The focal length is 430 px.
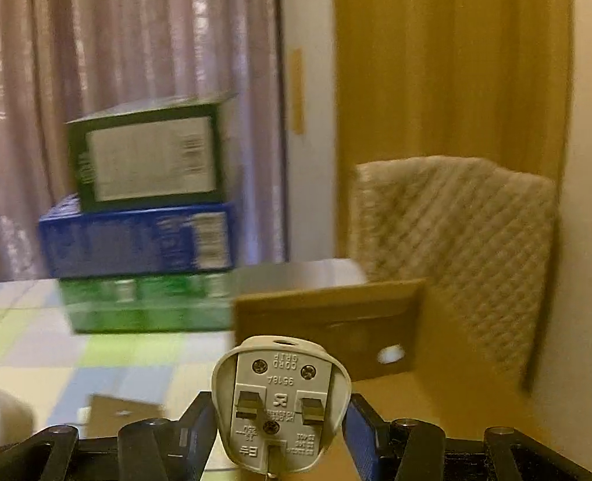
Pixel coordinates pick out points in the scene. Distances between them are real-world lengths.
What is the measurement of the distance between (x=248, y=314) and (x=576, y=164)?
0.750 metres

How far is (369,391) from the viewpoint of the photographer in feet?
1.576

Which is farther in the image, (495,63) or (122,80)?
(122,80)

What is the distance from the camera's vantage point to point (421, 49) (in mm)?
691

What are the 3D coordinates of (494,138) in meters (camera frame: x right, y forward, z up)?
(0.379, 0.764, 0.206)

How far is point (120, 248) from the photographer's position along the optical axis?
0.549 meters

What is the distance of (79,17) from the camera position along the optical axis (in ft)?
4.123

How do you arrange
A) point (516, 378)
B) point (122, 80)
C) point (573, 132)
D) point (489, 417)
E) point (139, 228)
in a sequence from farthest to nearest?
point (122, 80) → point (516, 378) → point (573, 132) → point (139, 228) → point (489, 417)

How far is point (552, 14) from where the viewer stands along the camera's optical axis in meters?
0.677

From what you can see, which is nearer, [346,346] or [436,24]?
[346,346]

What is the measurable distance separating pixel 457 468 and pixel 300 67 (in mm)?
1050

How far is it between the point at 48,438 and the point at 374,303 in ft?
1.345

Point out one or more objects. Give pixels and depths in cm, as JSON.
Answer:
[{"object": "grey three-pin plug", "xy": [280, 410], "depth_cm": 12.9}, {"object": "box", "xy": [456, 381], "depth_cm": 39.2}]

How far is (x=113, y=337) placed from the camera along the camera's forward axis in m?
0.596

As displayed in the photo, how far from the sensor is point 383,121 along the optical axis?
73.2 cm

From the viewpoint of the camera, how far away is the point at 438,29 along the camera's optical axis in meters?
0.679

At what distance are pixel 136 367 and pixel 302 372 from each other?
0.471 meters

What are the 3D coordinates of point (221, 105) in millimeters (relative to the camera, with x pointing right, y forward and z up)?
(-86, 494, 161)
